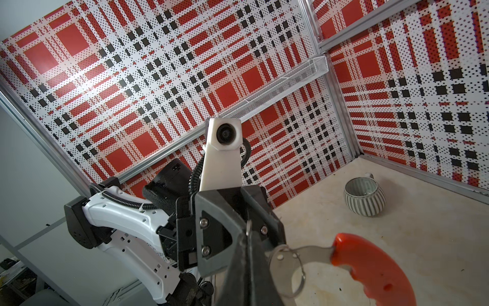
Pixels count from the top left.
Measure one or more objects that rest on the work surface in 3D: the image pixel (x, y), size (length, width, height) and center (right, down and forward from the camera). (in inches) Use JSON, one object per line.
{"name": "ribbed ceramic mug", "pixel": [363, 196], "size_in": [3.7, 3.4, 3.1], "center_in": [13.9, 5.0, 20.0]}

